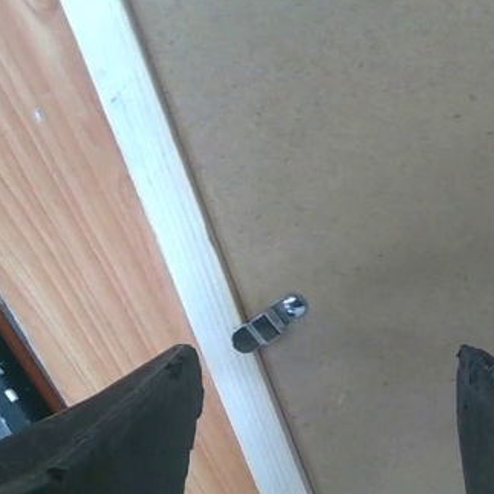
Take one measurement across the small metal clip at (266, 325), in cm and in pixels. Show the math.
Real size ~ 2.5 cm
Endpoints: (236, 347), (305, 299)
Apparent size = sqrt((305 - 236)**2 + (347 - 299)**2) = 84 px
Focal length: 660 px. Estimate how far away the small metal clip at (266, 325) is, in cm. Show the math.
Distance from the camera = focal length * real size / apparent size = 660 * 2.5 / 84 = 19.6 cm
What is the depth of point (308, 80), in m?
0.166
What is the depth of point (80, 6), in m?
0.166
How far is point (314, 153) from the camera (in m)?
0.172
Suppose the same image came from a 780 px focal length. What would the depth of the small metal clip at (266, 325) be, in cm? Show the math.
Distance from the camera = focal length * real size / apparent size = 780 * 2.5 / 84 = 23.2 cm
